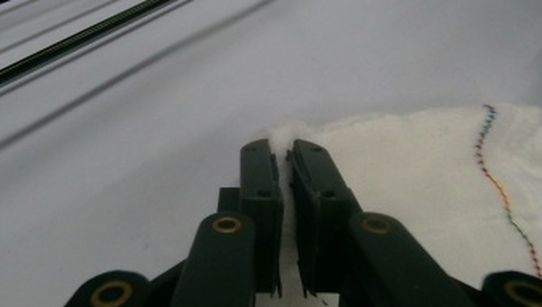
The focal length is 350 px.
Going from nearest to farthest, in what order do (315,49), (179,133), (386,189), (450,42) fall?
(386,189)
(179,133)
(315,49)
(450,42)

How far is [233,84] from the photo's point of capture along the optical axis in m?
0.15

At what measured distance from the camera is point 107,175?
0.12m

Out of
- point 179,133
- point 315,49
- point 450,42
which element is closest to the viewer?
point 179,133

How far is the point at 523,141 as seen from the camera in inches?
4.80

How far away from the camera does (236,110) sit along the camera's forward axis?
146 mm

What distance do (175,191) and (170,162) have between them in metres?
0.01

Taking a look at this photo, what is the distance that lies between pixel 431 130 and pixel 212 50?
96 millimetres

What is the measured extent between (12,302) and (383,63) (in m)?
0.18

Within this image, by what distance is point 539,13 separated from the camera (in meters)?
0.22

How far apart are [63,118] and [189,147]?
0.162 ft

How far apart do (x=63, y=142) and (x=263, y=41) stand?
0.10 meters

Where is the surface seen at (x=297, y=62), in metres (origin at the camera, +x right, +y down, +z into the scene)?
(0.012, -0.042, 0.163)

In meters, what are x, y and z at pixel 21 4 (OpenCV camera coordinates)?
(-0.109, -0.066, 0.144)

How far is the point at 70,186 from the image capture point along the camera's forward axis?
119 millimetres

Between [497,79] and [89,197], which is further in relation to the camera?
[497,79]

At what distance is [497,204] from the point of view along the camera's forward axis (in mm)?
108

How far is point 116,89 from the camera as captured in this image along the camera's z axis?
138 mm

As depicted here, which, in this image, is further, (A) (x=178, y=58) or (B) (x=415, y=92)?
(B) (x=415, y=92)

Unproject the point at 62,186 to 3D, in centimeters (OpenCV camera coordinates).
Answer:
(-7.4, 1.2, 11.8)

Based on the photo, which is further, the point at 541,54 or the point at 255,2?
the point at 541,54

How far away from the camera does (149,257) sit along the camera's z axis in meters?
0.12
